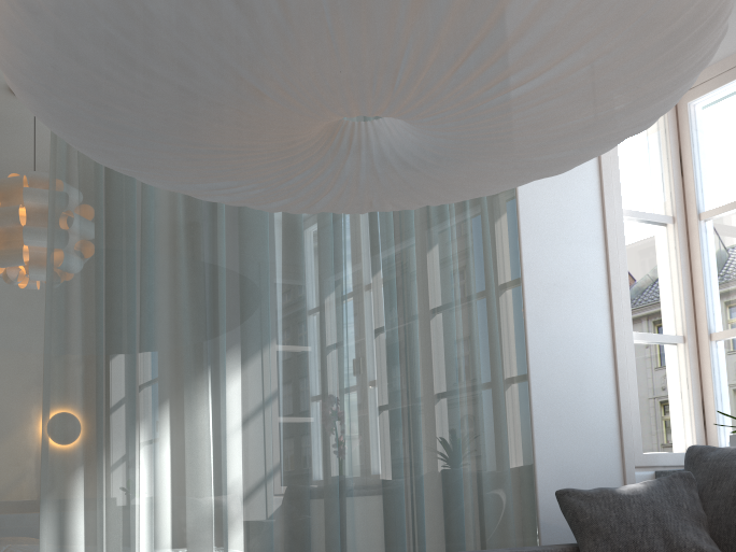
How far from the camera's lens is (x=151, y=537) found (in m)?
2.75

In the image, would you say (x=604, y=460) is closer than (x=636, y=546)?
No

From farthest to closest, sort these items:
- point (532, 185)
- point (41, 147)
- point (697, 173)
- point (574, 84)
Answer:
point (697, 173)
point (532, 185)
point (41, 147)
point (574, 84)

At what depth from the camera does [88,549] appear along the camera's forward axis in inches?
104

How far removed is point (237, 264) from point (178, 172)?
0.99 meters

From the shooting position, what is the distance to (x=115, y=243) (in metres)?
2.91

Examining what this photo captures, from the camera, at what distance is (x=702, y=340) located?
4106 mm

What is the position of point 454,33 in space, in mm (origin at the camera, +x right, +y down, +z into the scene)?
(140, -390, 1602)

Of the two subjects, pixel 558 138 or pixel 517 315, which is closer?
pixel 558 138

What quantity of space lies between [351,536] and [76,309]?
3.75ft

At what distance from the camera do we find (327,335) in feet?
10.5

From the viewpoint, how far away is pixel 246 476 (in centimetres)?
295

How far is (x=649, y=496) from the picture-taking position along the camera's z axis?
3.12 metres

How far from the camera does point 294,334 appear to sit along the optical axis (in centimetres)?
315

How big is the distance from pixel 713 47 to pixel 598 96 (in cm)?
27

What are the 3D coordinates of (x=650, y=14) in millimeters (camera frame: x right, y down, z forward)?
(478, -438, 1676)

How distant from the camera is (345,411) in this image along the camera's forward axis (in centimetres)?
318

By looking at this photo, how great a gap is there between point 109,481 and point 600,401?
199cm

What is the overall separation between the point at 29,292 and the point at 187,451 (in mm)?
659

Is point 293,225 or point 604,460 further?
point 604,460

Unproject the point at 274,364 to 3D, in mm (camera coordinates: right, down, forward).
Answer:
(-304, 288, 3089)

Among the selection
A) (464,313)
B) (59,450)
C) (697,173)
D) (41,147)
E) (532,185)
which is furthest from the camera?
(697,173)

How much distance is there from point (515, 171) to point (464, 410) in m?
1.41
